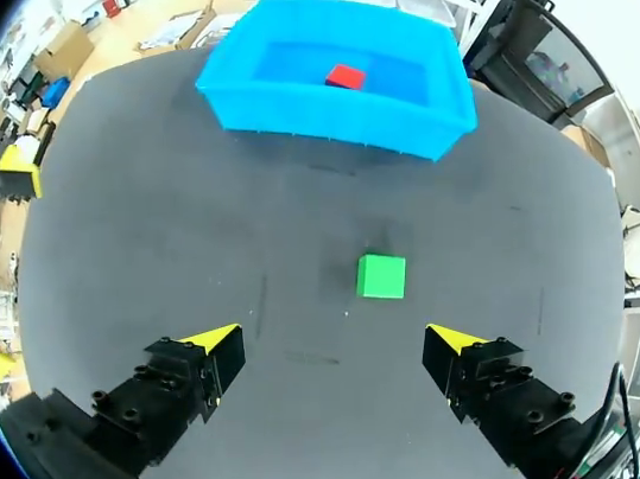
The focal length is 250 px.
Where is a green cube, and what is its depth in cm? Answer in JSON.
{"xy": [382, 278], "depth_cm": 16.9}
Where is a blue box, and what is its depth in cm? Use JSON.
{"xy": [335, 117], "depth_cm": 18.3}
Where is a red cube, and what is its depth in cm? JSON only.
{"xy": [344, 77], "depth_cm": 19.5}
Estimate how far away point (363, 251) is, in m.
0.20
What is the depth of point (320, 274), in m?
0.19
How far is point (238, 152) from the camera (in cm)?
20.3
